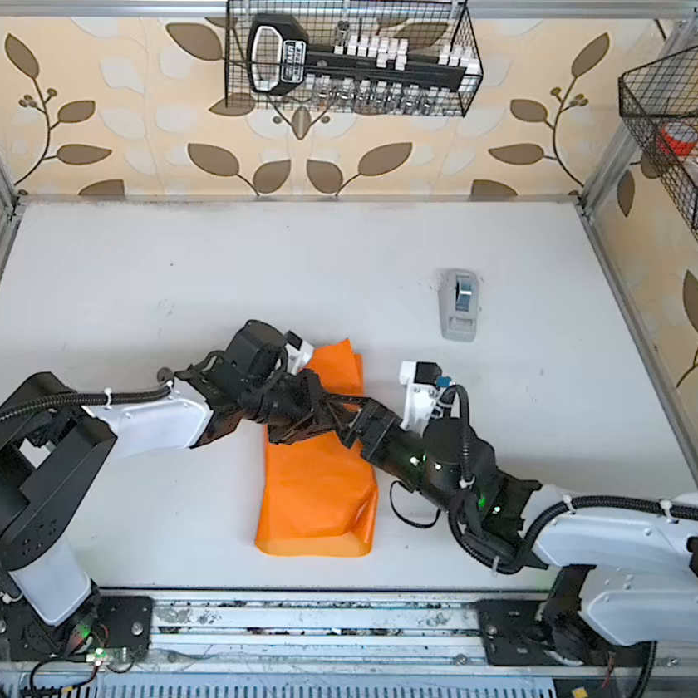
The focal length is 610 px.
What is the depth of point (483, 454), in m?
0.622
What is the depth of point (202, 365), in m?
0.741
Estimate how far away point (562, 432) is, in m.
0.926
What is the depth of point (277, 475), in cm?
81.0
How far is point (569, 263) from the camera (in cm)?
113.8
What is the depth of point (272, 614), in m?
0.774
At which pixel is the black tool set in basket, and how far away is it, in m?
(281, 55), 0.849 m
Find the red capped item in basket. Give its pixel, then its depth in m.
(680, 136), 0.888 m
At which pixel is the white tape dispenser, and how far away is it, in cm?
(459, 288), 102.6 cm
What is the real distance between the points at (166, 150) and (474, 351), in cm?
66.7
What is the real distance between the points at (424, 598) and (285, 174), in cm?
76.5
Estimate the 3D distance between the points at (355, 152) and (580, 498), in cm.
74.8
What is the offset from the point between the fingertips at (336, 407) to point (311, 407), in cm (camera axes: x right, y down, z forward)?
-4.0, -1.5, -6.4
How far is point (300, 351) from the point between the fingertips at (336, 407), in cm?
9.2
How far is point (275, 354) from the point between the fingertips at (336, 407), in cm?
15.5
